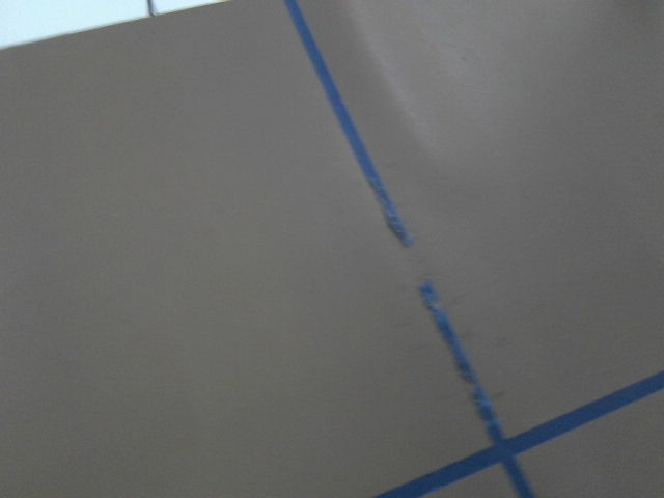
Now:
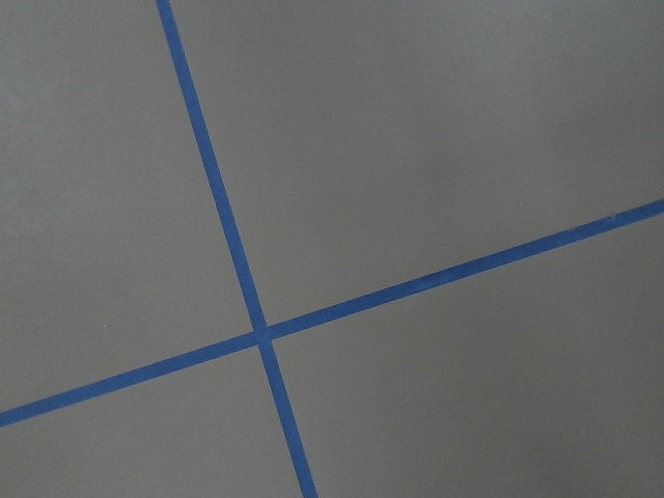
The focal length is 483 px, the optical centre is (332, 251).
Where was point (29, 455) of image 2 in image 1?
out of view
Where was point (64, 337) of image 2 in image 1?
out of view
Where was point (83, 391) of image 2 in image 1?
out of view
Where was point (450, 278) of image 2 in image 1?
[441, 481]
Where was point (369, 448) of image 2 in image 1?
out of view
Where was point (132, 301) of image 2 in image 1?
out of view
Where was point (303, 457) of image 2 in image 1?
out of view
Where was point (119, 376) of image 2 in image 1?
out of view
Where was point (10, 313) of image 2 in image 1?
out of view
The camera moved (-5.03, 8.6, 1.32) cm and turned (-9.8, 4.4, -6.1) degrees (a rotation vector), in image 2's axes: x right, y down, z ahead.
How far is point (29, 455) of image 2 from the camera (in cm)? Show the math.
Match in image 1: out of view, so can't triangulate
Estimated depth: about 34.0 cm
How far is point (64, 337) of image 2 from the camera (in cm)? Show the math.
Match in image 1: out of view, so can't triangulate
Estimated depth: about 34.7 cm
